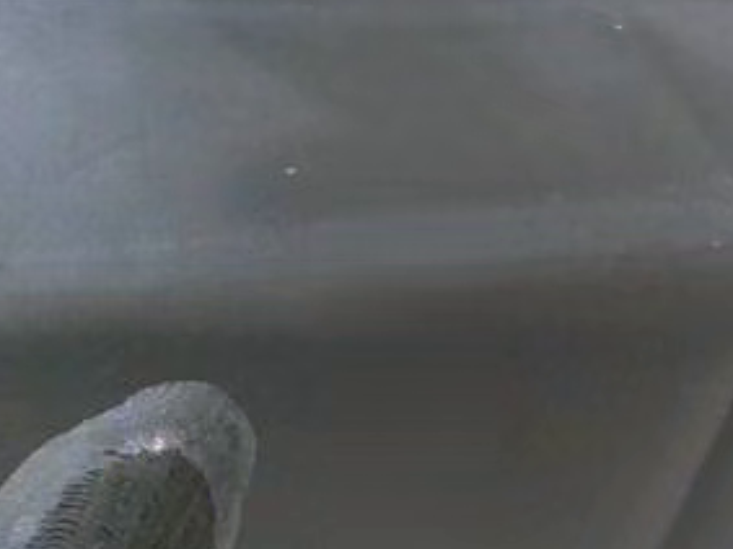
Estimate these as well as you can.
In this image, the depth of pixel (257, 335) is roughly 22.4 centimetres.
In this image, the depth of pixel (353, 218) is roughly 23.5 centimetres.
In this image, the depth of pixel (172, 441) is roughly 8.6 centimetres.
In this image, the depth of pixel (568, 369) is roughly 24.8 centimetres.
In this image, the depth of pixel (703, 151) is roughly 25.9 centimetres.
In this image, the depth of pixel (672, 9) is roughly 29.6 centimetres.
